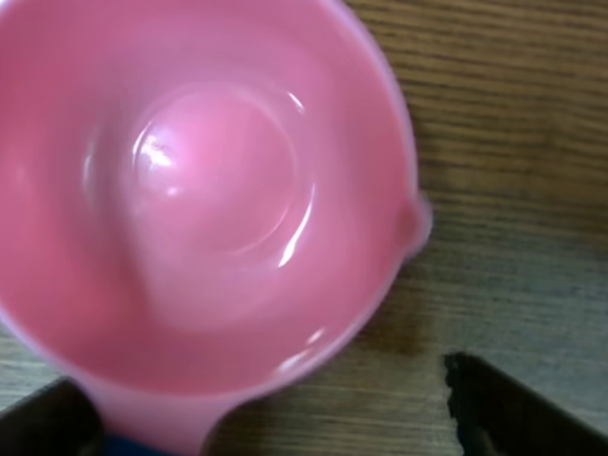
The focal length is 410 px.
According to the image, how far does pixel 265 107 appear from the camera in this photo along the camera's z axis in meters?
0.09

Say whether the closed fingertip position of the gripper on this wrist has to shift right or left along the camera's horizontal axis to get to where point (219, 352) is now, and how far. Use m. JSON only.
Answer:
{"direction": "left", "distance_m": 0.018}

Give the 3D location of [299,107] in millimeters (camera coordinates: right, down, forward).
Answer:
(-1, -27, 93)

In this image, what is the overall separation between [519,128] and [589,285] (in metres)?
0.04

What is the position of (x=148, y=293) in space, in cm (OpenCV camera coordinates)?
(-3.7, 1.6, 9.8)

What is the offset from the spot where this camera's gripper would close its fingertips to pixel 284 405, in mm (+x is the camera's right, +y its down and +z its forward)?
(-3, 13, 13)

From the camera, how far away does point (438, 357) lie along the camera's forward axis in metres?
0.11

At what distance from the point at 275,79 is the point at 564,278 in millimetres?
87

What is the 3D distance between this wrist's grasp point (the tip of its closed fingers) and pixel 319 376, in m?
0.01

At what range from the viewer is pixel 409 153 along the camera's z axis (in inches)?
3.71

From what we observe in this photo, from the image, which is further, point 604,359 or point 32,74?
point 604,359

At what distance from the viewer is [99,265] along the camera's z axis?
0.10 meters

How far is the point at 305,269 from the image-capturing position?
99mm

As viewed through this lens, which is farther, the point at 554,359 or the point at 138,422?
the point at 554,359

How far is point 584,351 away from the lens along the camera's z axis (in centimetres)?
10.8

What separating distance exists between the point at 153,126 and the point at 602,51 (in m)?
0.10

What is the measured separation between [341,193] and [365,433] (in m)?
0.07

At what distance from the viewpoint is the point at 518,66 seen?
0.10 meters

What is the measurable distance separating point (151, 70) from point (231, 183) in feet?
0.10

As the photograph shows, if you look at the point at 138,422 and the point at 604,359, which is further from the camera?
the point at 604,359

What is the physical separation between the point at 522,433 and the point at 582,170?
0.214 feet

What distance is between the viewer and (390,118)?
0.09m

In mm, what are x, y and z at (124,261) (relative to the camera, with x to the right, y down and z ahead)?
(-43, 8, 97)

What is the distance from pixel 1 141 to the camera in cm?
9.0
